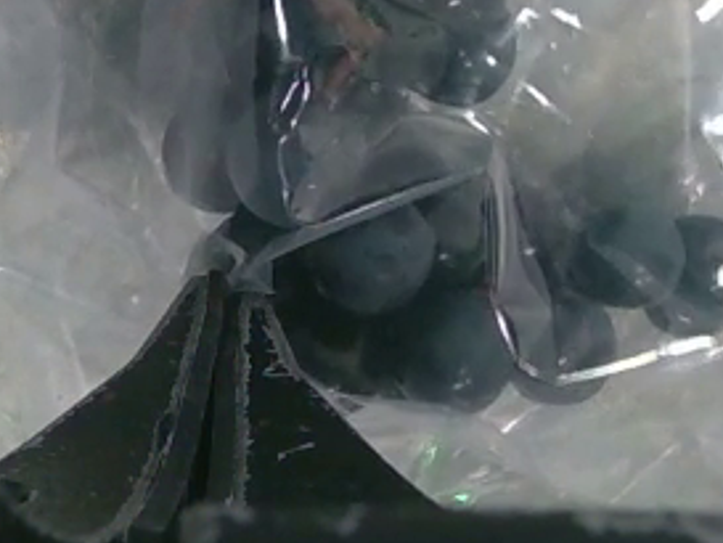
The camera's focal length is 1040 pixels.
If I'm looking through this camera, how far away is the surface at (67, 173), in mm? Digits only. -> 179
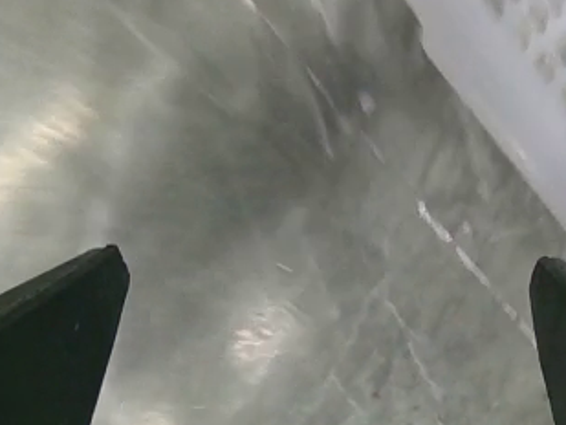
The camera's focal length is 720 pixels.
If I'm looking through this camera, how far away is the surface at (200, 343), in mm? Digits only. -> 259
